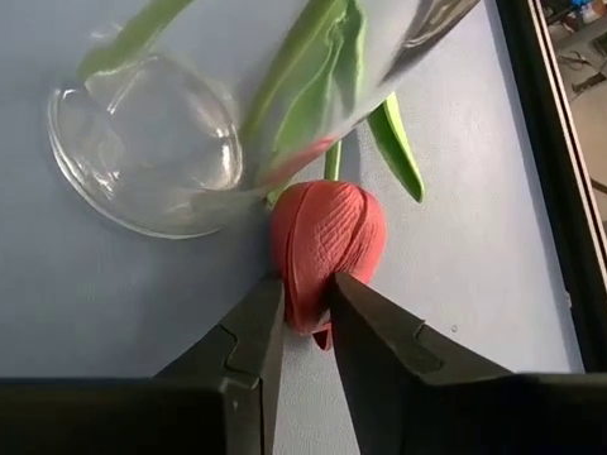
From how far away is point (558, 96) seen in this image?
26.2 cm

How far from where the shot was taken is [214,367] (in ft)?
0.20

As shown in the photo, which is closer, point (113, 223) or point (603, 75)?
point (113, 223)

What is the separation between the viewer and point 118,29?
11.3 centimetres

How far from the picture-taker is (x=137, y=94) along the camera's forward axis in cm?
11.1

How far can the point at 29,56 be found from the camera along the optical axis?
97mm

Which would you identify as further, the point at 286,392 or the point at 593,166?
the point at 593,166

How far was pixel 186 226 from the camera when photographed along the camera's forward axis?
0.362ft

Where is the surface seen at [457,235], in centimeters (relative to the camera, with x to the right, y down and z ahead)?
(6.7, 0.4, 18.6)

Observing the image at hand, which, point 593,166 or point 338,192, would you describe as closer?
point 338,192

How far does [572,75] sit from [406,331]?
12.340 feet

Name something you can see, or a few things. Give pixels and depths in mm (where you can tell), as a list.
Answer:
- red tulip bud (325, 247): 105 mm
- clear vase (147, 159)

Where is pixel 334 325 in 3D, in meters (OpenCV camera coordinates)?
(0.007, 0.023, 0.100)

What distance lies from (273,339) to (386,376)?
2.0cm

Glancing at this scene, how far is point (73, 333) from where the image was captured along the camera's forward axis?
8.8cm

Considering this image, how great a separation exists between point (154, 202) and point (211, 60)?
0.05 metres

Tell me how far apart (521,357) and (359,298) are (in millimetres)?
140

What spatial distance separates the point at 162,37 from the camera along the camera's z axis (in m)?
0.12
